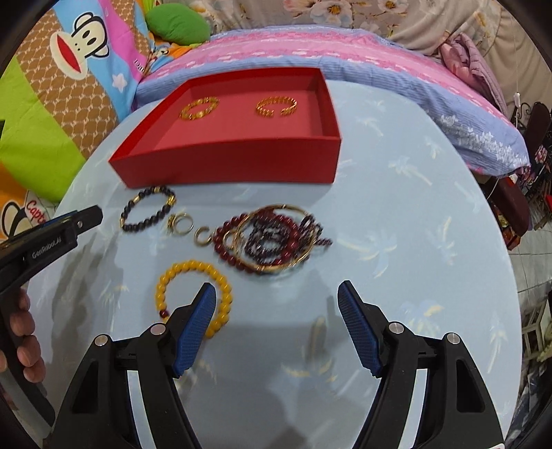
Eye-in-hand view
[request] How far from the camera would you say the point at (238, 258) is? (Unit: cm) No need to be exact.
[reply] 16 cm.
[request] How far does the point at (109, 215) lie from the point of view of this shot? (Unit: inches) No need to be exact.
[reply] 8 in.
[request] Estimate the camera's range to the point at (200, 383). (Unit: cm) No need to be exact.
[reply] 11 cm.
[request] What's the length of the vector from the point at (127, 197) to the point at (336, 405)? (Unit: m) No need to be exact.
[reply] 0.29 m.
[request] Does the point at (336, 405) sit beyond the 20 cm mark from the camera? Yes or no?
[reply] No.
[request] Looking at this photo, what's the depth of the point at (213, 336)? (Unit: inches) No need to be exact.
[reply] 5 in.
